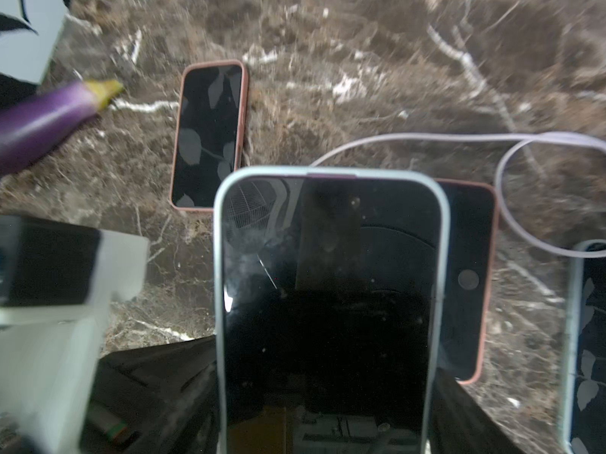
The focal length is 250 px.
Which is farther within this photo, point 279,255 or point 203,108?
point 203,108

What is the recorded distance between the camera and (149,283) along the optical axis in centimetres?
27.9

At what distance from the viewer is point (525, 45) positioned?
0.710ft

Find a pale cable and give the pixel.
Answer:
(413, 138)

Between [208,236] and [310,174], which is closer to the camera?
[310,174]

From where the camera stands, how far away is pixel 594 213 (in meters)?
0.187

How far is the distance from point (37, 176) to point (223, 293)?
40.0 centimetres

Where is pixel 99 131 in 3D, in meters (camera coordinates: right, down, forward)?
(-0.242, -0.106, 0.324)

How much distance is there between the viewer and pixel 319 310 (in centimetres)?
8.2

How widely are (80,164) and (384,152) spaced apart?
0.354 meters

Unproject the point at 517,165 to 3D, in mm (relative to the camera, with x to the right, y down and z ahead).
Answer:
(182, -49, 205)

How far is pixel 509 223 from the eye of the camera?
19.9 centimetres

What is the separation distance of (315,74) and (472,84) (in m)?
0.149

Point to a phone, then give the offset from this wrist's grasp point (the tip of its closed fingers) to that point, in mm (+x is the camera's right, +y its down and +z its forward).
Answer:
(330, 275), offset (2, -38, -13)

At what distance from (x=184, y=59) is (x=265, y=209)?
31.2 centimetres

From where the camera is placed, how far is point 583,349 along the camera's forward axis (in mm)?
171

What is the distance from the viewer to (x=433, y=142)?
0.225 m

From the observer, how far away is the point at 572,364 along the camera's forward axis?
0.565ft

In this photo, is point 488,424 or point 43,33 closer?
point 488,424
